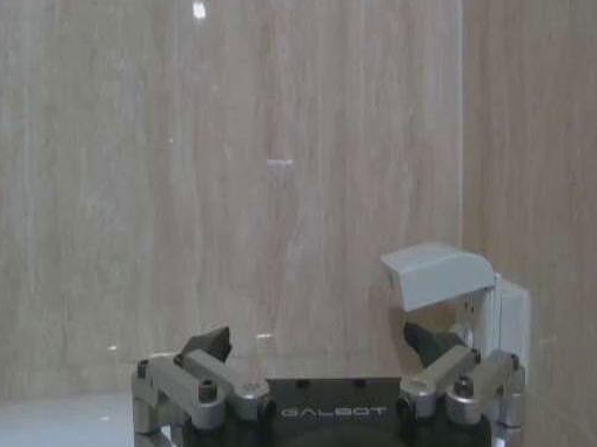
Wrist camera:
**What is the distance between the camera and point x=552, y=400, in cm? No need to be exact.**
39

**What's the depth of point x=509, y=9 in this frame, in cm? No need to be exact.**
46

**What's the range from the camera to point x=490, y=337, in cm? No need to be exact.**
43

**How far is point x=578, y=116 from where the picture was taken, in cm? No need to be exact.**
36

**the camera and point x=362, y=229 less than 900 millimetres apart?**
yes

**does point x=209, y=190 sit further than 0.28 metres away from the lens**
yes

